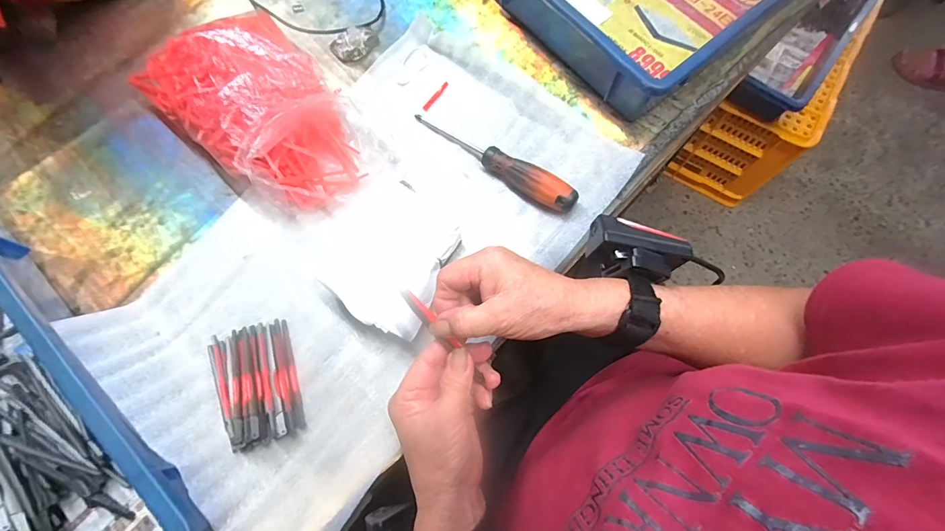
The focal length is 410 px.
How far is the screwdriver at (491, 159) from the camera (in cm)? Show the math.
Edge pixels: (414, 118), (574, 205)
Real size parallel to the image plane ≈ 19.4 cm
Size in pixels = √((574 - 414)² + (205 - 118)²) = 182 px
Depth = focal length · real size / size in pixels = 410 · 19.4 / 182 = 43.7 cm
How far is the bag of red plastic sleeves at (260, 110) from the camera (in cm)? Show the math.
Edge pixels: (177, 35), (337, 201)
Real size parallel to the image plane ≈ 24.6 cm
Size in pixels = √((337 - 177)² + (201 - 35)²) = 231 px
Depth = focal length · real size / size in pixels = 410 · 24.6 / 231 = 43.7 cm
